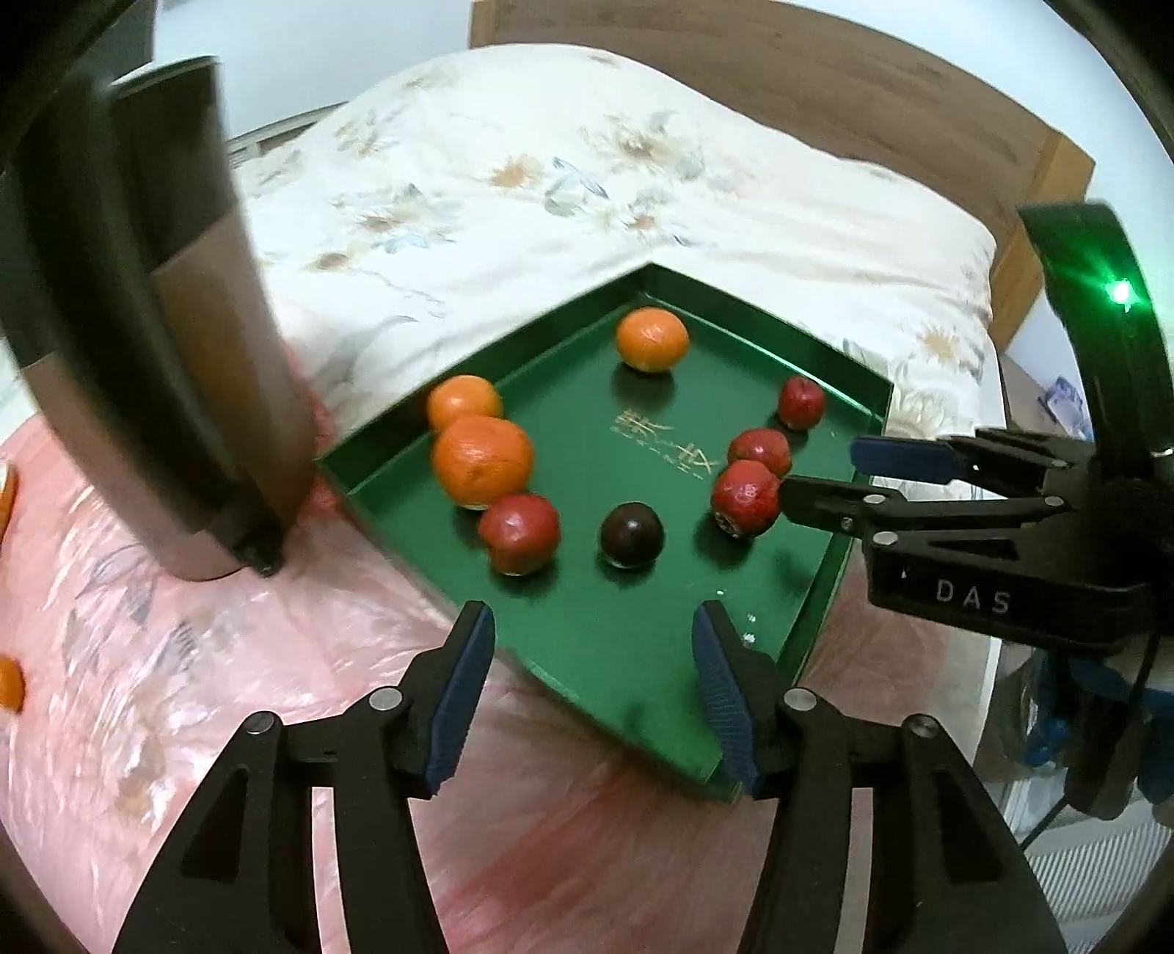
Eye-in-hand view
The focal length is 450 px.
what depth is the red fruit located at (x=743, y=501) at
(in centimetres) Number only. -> 19.2
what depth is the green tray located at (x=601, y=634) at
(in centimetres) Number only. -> 17.8
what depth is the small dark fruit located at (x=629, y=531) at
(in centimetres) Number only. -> 18.2
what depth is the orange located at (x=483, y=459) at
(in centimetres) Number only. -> 18.3
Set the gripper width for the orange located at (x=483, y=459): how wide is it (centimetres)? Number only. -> 4.3
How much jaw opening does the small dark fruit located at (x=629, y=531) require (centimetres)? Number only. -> 2.8
